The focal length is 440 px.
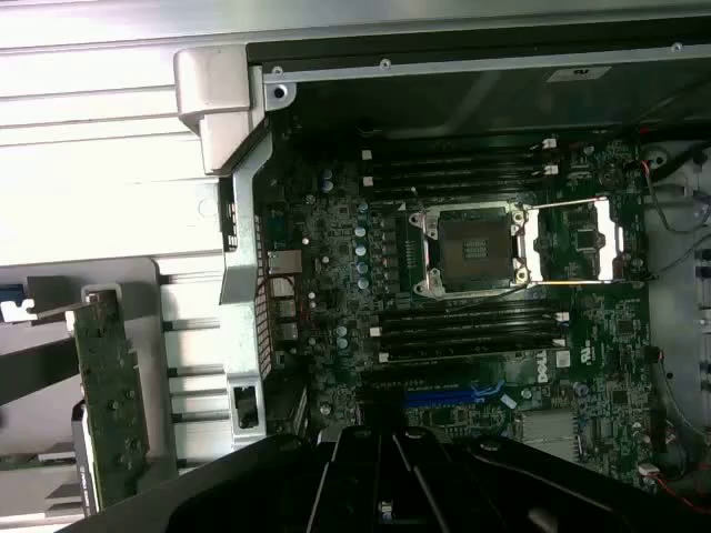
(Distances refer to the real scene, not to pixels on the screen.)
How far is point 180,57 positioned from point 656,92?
275mm

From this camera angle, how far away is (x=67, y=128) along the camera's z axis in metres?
0.363

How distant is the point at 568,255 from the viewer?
0.354 meters

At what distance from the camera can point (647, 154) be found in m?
0.367

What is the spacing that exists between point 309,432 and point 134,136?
286 millimetres

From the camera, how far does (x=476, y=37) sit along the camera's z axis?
204mm

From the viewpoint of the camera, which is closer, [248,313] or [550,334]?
[248,313]

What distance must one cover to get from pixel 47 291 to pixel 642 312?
48.1cm

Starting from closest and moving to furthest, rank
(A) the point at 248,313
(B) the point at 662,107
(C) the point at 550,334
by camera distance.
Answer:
(A) the point at 248,313 < (B) the point at 662,107 < (C) the point at 550,334

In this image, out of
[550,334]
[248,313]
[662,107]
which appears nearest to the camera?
[248,313]

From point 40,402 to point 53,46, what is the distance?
0.298 metres

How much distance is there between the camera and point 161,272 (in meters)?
0.368

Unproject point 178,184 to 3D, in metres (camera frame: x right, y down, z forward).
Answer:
(-0.148, -0.073, 0.365)

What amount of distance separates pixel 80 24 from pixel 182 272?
0.724 feet

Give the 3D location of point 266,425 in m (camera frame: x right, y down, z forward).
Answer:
(-0.042, 0.073, 0.208)

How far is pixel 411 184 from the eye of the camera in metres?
0.347

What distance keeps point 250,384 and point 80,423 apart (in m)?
0.168

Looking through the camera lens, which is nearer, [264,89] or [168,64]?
[264,89]

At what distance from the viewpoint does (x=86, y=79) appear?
1.182 ft

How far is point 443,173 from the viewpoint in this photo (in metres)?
0.348

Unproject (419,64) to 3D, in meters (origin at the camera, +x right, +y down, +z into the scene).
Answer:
(0.030, -0.097, 0.203)

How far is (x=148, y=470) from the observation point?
34.4 centimetres
